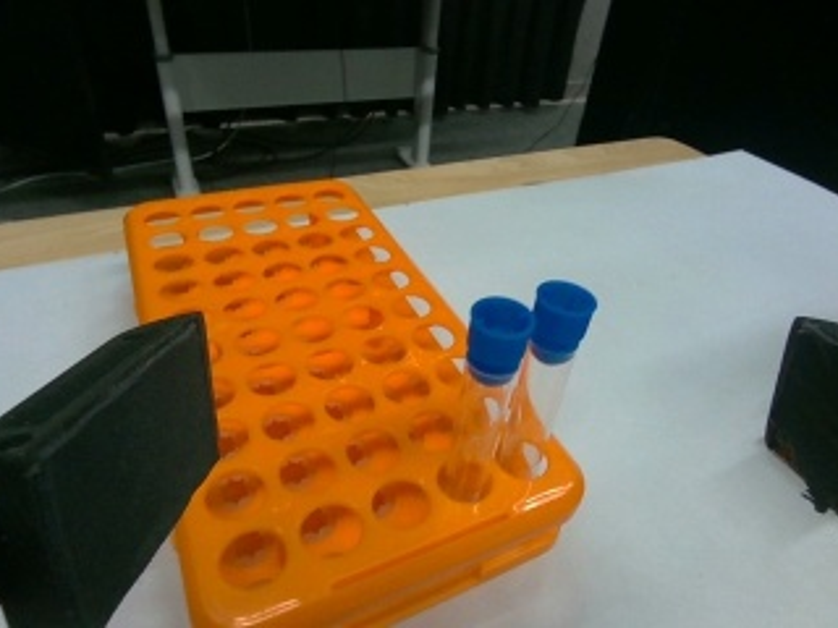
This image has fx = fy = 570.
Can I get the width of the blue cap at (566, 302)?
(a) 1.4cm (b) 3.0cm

(a)

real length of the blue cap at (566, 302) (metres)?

0.022m

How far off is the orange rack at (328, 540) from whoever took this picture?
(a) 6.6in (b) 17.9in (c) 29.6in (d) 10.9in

(a)

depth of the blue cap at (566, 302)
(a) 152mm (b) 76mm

(a)

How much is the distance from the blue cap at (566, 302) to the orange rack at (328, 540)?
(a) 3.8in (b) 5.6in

(a)

